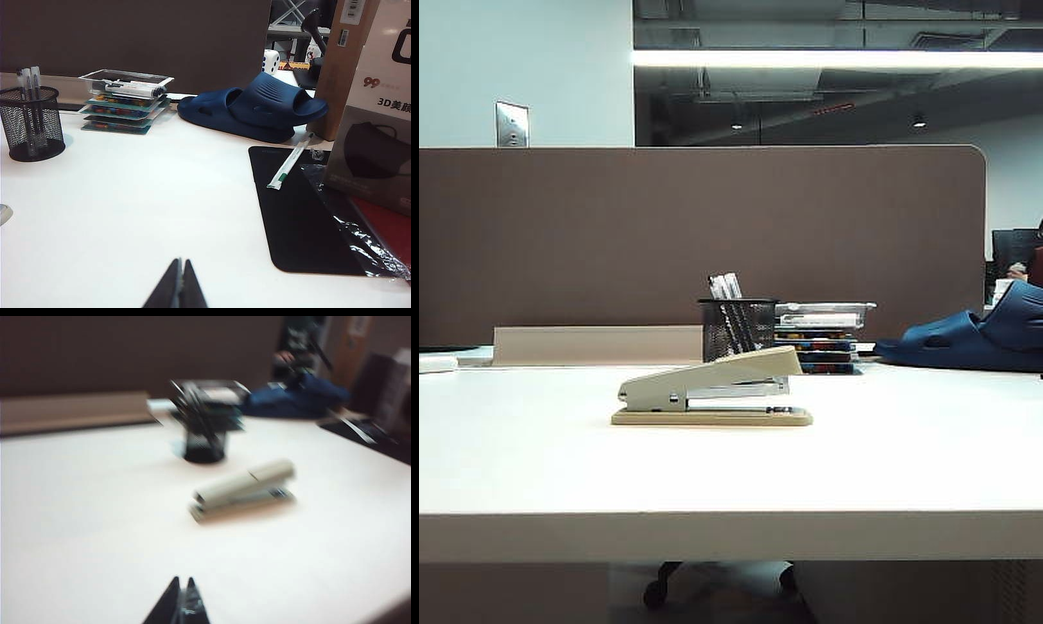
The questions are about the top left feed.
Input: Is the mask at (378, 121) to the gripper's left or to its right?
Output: Right
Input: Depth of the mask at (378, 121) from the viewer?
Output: About 35.4 centimeters
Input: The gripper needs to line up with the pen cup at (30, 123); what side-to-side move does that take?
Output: 26.6 centimeters to the left
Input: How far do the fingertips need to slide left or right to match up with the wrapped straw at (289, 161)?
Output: 13.6 centimeters to the right
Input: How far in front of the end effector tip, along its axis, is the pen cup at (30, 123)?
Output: About 33.2 centimeters
